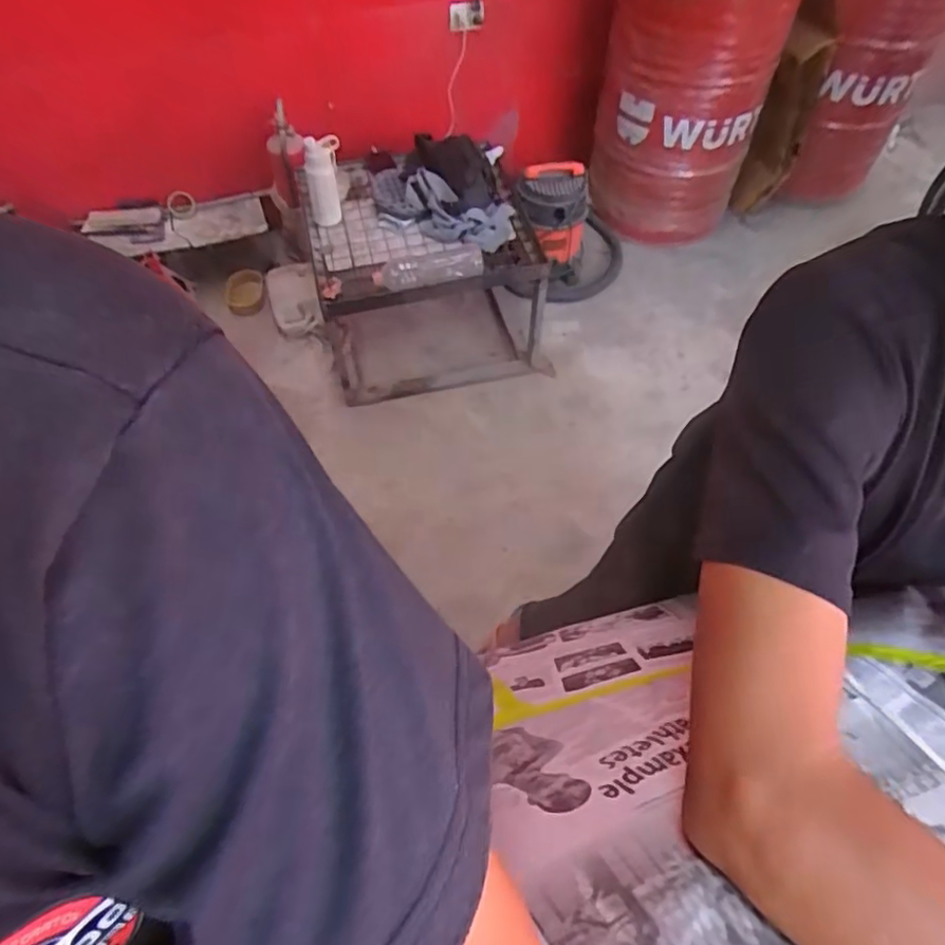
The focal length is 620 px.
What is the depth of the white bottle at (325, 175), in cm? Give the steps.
Endpoints: (321, 137), (325, 227)
True size ≈ 23.3 cm
Size in the image = √((325 - 321)² + (227 - 137)²) = 90 px
Depth = focal length · true size / size in the image = 620 · 23.3 / 90 = 160.5 cm
